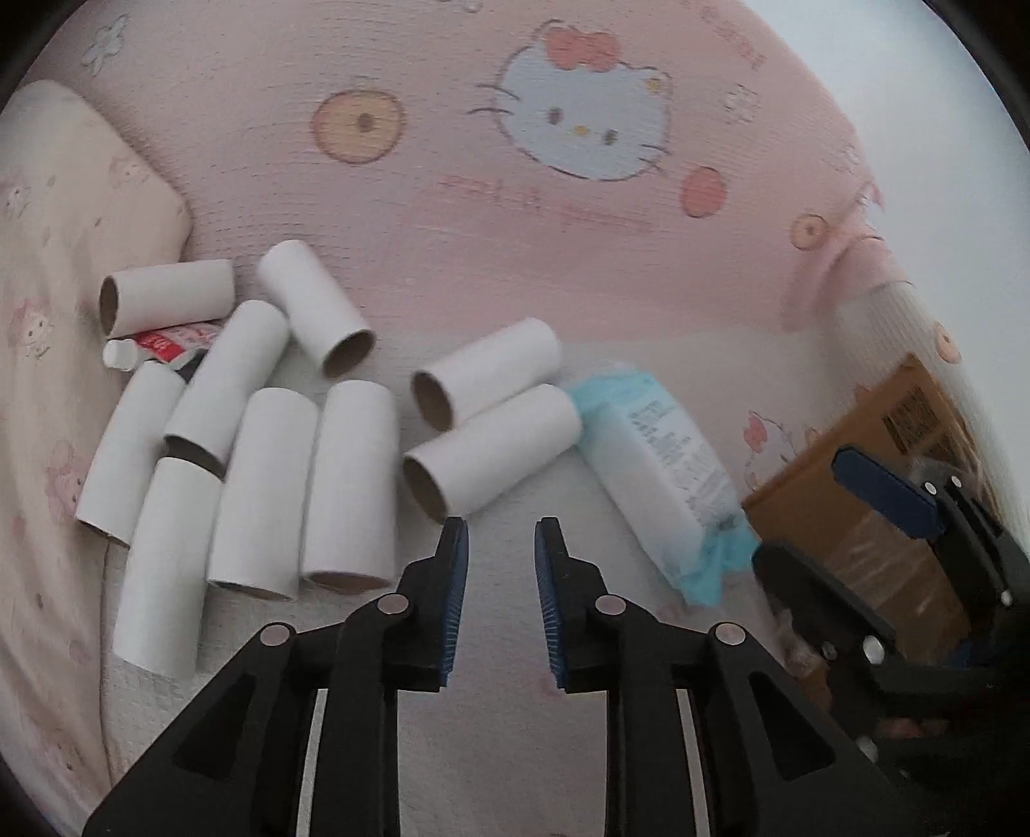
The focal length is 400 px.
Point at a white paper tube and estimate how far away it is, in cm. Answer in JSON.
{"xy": [463, 469], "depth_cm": 20.0}
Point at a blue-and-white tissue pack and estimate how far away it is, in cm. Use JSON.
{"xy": [645, 449], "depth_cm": 23.1}
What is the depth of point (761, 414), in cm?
38.4
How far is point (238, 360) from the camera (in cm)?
18.8
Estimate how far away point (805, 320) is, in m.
0.44
